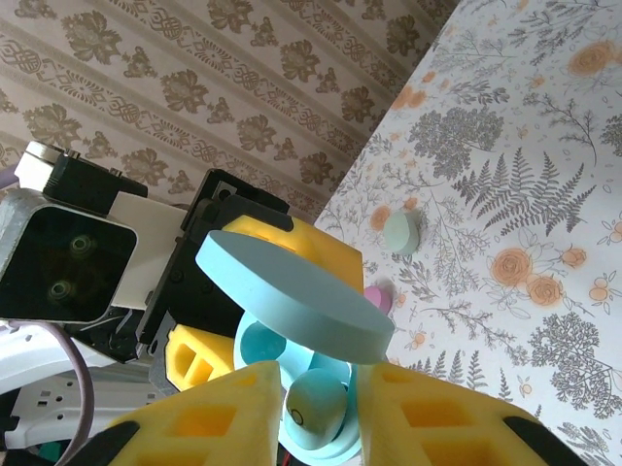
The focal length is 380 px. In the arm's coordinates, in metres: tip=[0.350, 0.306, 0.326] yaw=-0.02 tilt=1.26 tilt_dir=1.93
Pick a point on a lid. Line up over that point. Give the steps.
Lid: pixel (293, 295)
Spot straight below the gripper: (318, 377)
Gap right in the image ≈ 0.015 m (measured in the arm's xy plane; from this camera angle, the point appears left of the landing spot)
Gap up in the image ≈ 0.009 m
Image right, in the arm's axes = (cos(yaw), sin(yaw)) = (cos(-0.02), sin(-0.02)) = (1.000, -0.020)
Image up, in the arm's axes = (-sin(yaw), cos(yaw)) = (0.020, 1.000)
Move = gap right · image right + gap up · image up = 0.015 · (1.000, -0.020) + 0.009 · (0.020, 1.000) = (0.015, 0.009) m
Goal = tip + move = (0.350, 0.306) + (0.015, 0.009) = (0.365, 0.315) m
Length of the move = √(0.015² + 0.009²) = 0.017 m
Already lined up (within 0.02 m)? 0.017 < 0.02, so yes
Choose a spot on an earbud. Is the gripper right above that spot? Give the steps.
Earbud: pixel (316, 402)
Spot straight below the gripper: (318, 377)
Gap right in the image ≈ 0.001 m
Gap up in the image ≈ -0.006 m
Image right, in the arm's axes = (cos(yaw), sin(yaw)) = (cos(-0.02), sin(-0.02)) = (1.000, -0.020)
Image up, in the arm's axes = (-sin(yaw), cos(yaw)) = (0.020, 1.000)
Move = gap right · image right + gap up · image up = 0.001 · (1.000, -0.020) + (-0.006) · (0.020, 1.000) = (0.001, -0.006) m
Goal = tip + move = (0.350, 0.306) + (0.001, -0.006) = (0.351, 0.300) m
Length of the move = √(0.001² + (-0.006)²) = 0.006 m
Lined up (within 0.02 m)? 0.006 < 0.02, so yes
